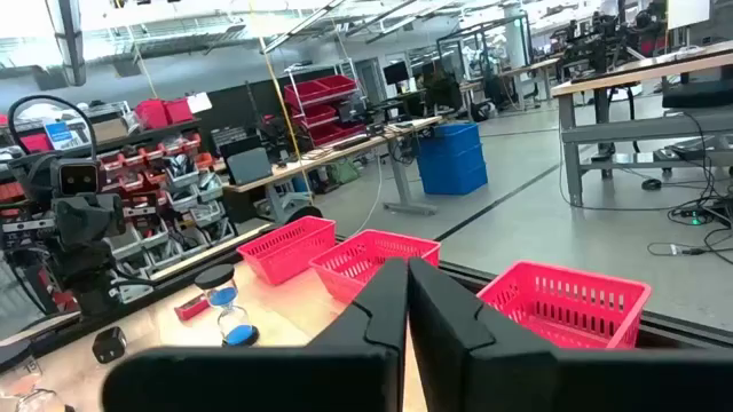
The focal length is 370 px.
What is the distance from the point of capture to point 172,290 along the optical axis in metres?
0.68

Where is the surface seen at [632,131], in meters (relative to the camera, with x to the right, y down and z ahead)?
(1.370, -0.410, 1.917)

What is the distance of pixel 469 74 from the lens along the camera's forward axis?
505.1 centimetres

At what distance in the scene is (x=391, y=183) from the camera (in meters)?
4.03

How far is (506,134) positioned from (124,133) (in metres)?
4.11

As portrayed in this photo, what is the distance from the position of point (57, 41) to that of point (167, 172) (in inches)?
104.95

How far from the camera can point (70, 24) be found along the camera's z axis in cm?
315.7

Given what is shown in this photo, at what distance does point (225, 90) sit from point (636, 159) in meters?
4.09

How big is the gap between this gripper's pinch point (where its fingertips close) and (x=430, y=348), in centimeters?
3.3

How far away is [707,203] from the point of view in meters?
1.94

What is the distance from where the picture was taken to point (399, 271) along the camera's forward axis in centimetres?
9.3

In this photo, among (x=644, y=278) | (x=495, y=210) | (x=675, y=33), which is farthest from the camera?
(x=495, y=210)

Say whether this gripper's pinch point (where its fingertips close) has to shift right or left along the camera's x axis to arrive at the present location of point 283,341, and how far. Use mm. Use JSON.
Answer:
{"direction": "left", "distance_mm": 114}

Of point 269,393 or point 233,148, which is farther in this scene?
point 233,148

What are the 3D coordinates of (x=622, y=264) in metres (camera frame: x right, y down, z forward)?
(1.166, 0.257, 1.700)

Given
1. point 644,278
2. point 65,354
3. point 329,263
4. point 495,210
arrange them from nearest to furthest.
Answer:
point 329,263
point 65,354
point 644,278
point 495,210

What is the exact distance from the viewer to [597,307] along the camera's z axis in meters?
0.31

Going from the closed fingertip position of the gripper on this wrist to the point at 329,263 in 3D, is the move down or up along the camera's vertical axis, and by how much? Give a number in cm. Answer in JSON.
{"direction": "down", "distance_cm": 5.7}

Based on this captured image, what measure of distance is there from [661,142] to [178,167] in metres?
3.10

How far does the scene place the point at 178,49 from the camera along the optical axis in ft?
13.70

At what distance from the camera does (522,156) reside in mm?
3757

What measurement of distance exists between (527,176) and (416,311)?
3.35 meters

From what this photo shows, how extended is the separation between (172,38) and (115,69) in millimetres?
740

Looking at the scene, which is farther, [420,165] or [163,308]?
[420,165]

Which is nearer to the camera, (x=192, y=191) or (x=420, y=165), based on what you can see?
(x=192, y=191)

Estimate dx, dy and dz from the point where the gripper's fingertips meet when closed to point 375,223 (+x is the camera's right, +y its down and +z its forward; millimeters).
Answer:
(29, 101, 2992)

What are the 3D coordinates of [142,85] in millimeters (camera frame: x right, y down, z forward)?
(-2595, -1416, 4185)
